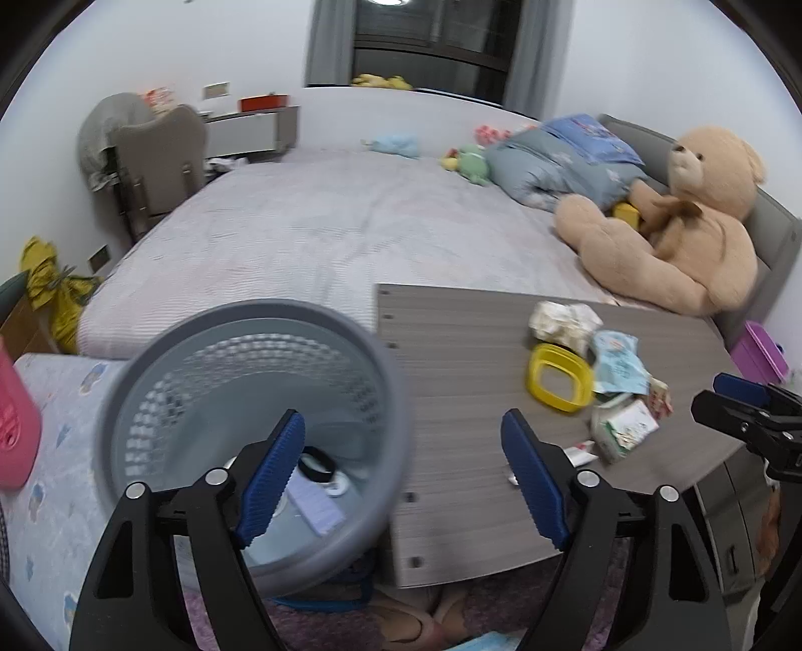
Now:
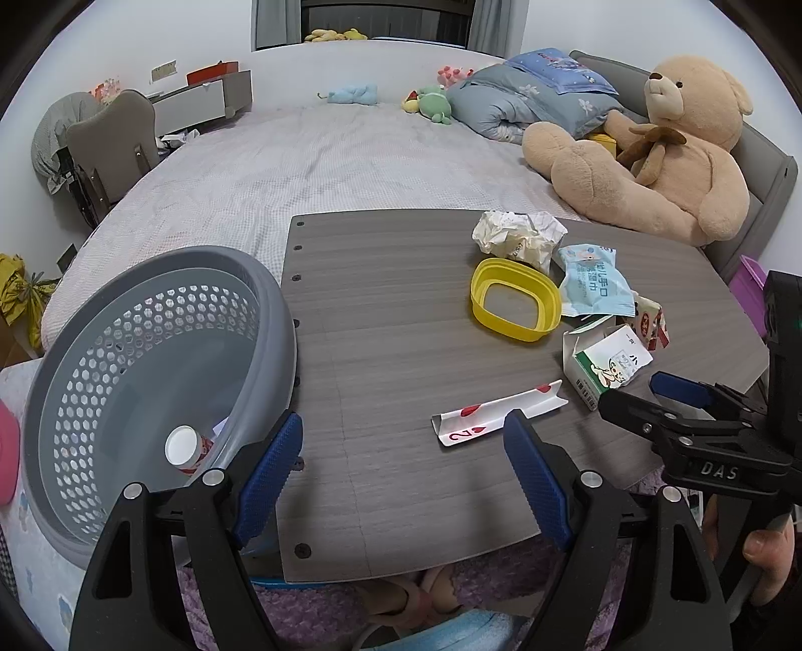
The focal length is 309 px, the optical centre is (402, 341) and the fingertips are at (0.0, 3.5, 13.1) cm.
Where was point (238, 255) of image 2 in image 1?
[344, 318]
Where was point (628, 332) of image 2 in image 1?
[641, 406]
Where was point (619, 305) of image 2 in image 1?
[636, 385]
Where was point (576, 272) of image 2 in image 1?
[605, 357]
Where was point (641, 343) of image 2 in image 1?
[650, 414]
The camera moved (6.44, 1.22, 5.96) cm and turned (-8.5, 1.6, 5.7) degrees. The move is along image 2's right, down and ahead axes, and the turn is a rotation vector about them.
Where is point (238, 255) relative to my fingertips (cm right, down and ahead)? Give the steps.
Match in image 1: (344, 318)
Lens distortion: too large to triangulate
Depth: about 20.3 cm
Right of the camera: about -12.4 cm
Down from the camera: about -6.5 cm
Offset = (right, down, depth) - fingertips = (-12.4, -6.5, 20.3) - (0.0, 3.5, 13.1) = (-12.4, -10.0, 7.2) cm
If I closed now, would that point be between the fingertips? no
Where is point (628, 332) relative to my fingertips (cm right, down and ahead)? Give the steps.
Match in image 1: (641, 406)
Lens distortion: too large to triangulate
Depth: about 19.1 cm
Right of the camera: about 17.3 cm
Down from the camera: about -0.7 cm
Offset = (right, down, depth) - fingertips = (17.3, -0.7, 19.1) - (0.0, 3.5, 13.1) = (17.3, -4.2, 6.0) cm
If I closed now, would that point be between the fingertips? no
